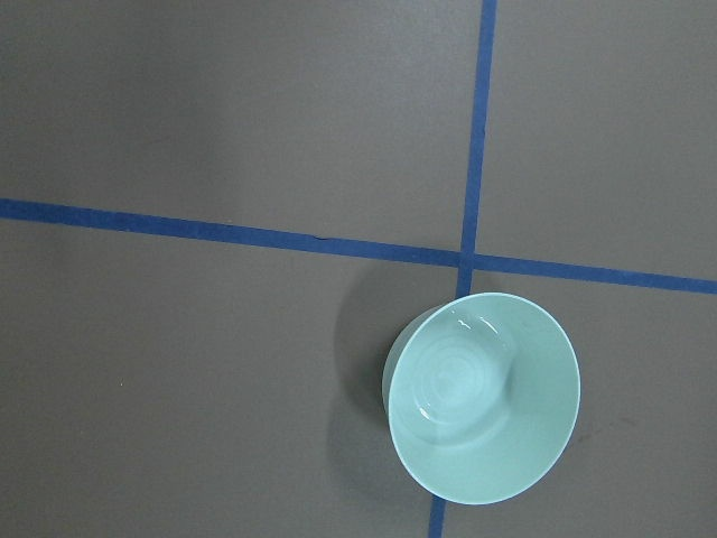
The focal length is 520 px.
Prompt: Looking at this photo, what's the depth of pixel column 67, row 314 (centimetres)? No need to be exact.
Response: I'd say 27 centimetres.

Prompt: Calculate the distance from pixel column 217, row 430 to pixel column 219, row 248. Answer in centimetres. No need to be exact.
Response: My estimate is 10 centimetres.

Prompt: Which object has the greater depth, pixel column 233, row 341 or pixel column 556, row 113?
Response: Pixel column 556, row 113 is the farther one.

Prompt: What depth would a depth sensor at the camera report for pixel column 465, row 478 (centimetres)? No need to be exact.
Response: The depth is 31 centimetres.

